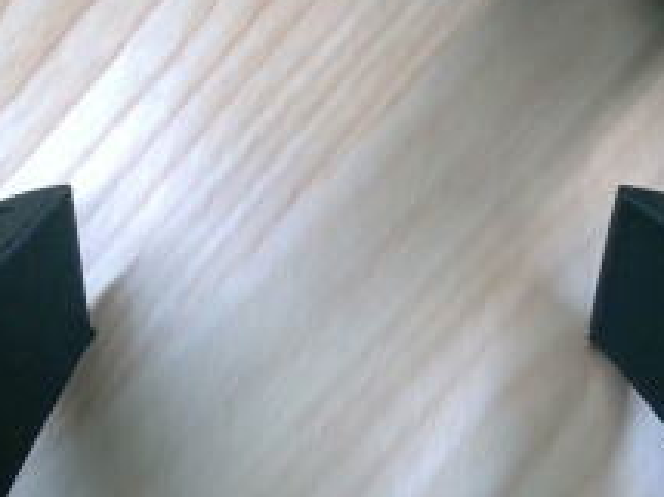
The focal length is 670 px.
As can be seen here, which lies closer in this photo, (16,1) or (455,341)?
(455,341)

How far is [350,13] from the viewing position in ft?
0.421

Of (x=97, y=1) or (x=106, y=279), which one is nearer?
(x=106, y=279)

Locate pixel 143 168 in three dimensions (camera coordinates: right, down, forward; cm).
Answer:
(-3.2, -1.4, 11.2)

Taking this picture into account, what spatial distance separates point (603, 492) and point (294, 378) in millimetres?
46

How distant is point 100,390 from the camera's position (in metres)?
0.097

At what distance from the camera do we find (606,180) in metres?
0.116

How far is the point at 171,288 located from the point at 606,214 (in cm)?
7.2

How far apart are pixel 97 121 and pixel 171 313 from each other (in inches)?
1.51

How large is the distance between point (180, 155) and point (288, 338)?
0.037 m

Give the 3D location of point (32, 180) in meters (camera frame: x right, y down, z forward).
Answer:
(-0.050, -0.011, 0.110)

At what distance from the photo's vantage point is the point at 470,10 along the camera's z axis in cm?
13.0

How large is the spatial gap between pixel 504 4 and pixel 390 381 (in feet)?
0.256

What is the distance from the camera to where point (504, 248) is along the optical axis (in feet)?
0.361

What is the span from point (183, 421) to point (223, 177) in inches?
1.60

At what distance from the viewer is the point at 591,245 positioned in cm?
11.1

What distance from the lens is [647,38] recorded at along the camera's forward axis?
13.0 centimetres

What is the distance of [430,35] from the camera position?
0.127 metres

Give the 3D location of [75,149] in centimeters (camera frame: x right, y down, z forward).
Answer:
(-4.4, -1.7, 11.3)

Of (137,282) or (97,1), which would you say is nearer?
(137,282)

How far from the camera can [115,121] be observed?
0.116 metres
